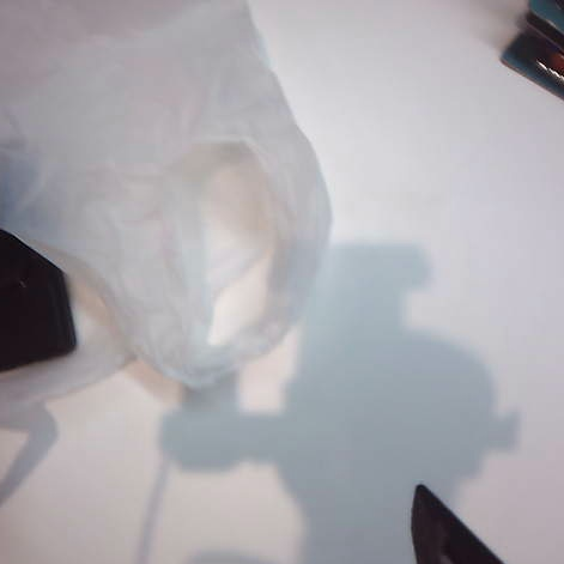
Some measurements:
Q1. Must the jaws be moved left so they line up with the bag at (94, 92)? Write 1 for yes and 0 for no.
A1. 1

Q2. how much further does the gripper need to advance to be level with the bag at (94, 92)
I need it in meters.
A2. 0.259m.

